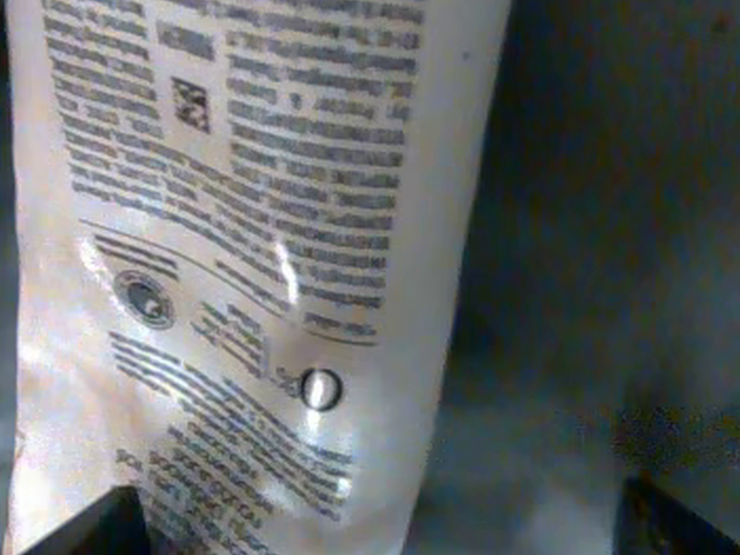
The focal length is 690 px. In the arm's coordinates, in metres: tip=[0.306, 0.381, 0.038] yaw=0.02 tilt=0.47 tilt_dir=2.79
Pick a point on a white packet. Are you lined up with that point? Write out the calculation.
White packet: at (256, 34)
Spot straight below the gripper: (381, 520)
Offset right in the picture ≈ -0.002 m
Offset up in the picture ≈ 0.063 m
Picture right, in the arm's axes = (cos(yaw), sin(yaw)) = (cos(0.02), sin(0.02)) = (1.000, 0.020)
Picture up, in the arm's axes = (-sin(yaw), cos(yaw)) = (-0.020, 1.000)
Move = offset right · picture right + offset up · picture up = -0.002 · (1.000, 0.020) + 0.063 · (-0.020, 1.000) = (-0.003, 0.063) m
Target = tip + move = (0.306, 0.381) + (-0.003, 0.063) = (0.303, 0.444) m
Length of the move = √((-0.003)² + 0.063²) = 0.063 m
Lined up (within 0.02 m)? 0.063 ≥ 0.02, so no
